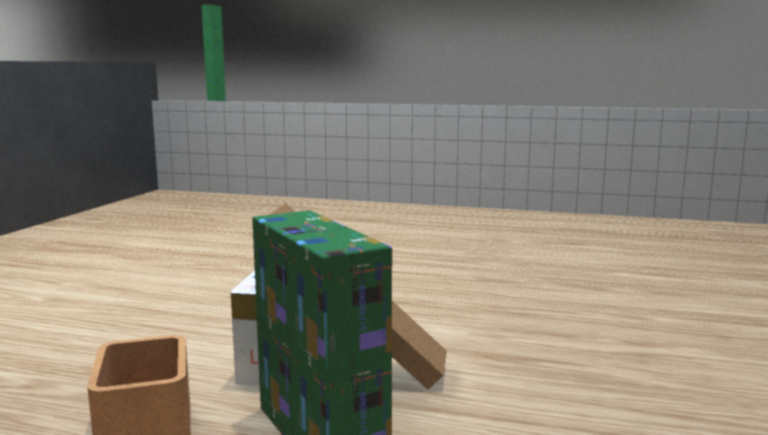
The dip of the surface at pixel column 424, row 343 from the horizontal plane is 42 deg.
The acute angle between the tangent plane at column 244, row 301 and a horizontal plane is 90 deg.
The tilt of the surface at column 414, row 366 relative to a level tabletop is 90 deg.
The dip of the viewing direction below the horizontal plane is 13 deg.
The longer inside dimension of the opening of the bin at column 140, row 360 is 6.2 centimeters.
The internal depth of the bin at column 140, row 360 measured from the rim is 4.3 centimeters.
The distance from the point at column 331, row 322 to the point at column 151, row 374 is 17.1 centimeters.
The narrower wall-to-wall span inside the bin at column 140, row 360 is 4.4 centimeters.
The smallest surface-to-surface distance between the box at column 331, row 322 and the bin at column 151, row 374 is 4.4 centimeters.
